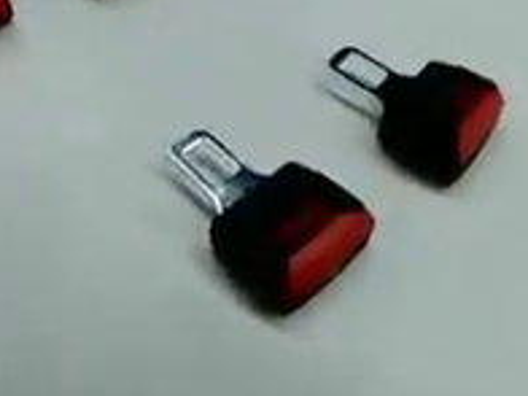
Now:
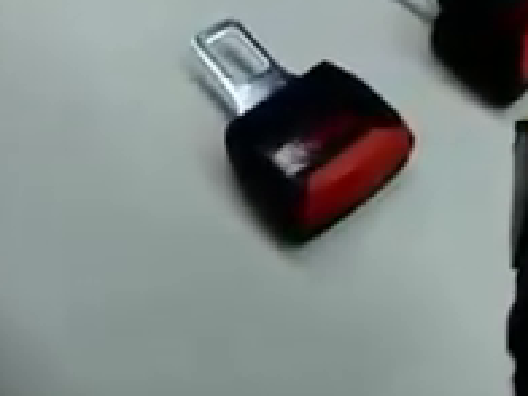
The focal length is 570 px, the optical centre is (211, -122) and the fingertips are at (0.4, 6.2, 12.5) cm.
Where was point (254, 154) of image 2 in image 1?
[237, 245]
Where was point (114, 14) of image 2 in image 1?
[91, 128]
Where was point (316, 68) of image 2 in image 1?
[283, 168]
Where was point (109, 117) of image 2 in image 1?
[99, 221]
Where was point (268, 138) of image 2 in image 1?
[248, 230]
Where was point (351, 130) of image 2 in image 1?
[321, 217]
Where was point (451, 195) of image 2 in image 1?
[409, 268]
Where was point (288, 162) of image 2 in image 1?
[270, 248]
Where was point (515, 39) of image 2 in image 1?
[453, 129]
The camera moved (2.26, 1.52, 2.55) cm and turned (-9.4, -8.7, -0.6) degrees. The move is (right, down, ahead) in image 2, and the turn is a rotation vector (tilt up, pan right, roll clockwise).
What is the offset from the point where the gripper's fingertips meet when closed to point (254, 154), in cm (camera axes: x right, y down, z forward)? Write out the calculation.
Same point in image 1: (237, 245)
Lens distortion: large, but it mostly cancels out here
Without the rotation = (237, 245) rotated by (9.4, 8.7, 0.6) degrees = (316, 130)
Parallax in x = 316 − 254 = 62 px
Pixels from centre = 316 − 211 = 105 px
Depth = (focal length × move right − pixels from centre × move ahead) ÷ parallax = (570 × 2.26 − 105 × 2.55) ÷ 62 = (1288.2 − 267.75) ÷ 62 = 1020.45 ÷ 62 = 16.5 cm
Right of the camera ≈ 1.4 cm
Down from the camera ≈ 8.7 cm
From the fingertips = (right, down, depth) − fingertips = (1.4, 8.7, 16.5) − (0.4, 6.2, 12.5) = (1.0, 2.5, 4.0) cm
Between the fingers? no
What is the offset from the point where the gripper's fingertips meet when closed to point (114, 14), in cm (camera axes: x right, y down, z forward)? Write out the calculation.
Same point in image 1: (91, 128)
Lens distortion: too large to triangulate
Depth by eye ≈ 23.7 cm
Right of the camera ≈ -4.2 cm
Down from the camera ≈ 5.8 cm
From the fingertips = (right, down, depth) − fingertips = (-4.2, 5.8, 23.7) − (0.4, 6.2, 12.5) = (-4.6, -0.4, 11.2) cm
Between the fingers? no
